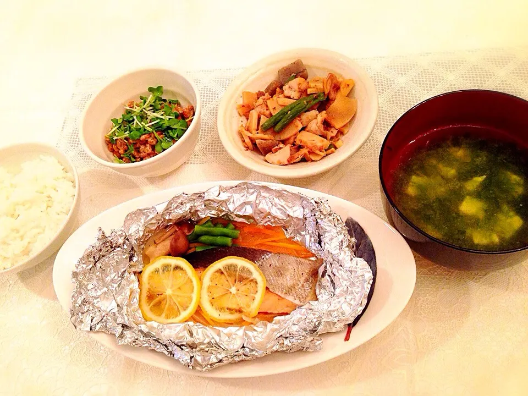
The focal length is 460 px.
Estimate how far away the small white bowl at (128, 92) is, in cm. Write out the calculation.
Edge pixels: (81, 121), (201, 121)
True span ≈ 11.5 cm
Span in the image = 201 - 81 = 120 px
Depth = focal length × true span / span in the image = 460 × 11.5 / 120 = 44.1 cm
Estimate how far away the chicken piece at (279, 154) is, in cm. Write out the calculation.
Edge pixels: (264, 159), (290, 146)
True span ≈ 2.4 cm
Span in the image = √((290 - 264)² + (159 - 146)²) = 29 px
Depth = focal length × true span / span in the image = 460 × 2.4 / 29 = 38.1 cm
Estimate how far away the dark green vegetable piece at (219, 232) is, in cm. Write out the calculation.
Edge pixels: (193, 230), (239, 233)
True span ≈ 3.6 cm
Span in the image = √((239 - 193)² + (233 - 230)²) = 46 px
Depth = focal length × true span / span in the image = 460 × 3.6 / 46 = 36.0 cm
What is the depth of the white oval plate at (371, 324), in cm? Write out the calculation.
Edge pixels: (52, 279), (415, 279)
True span ≈ 25.4 cm
Span in the image = 415 - 52 = 363 px
Depth = focal length × true span / span in the image = 460 × 25.4 / 363 = 32.2 cm
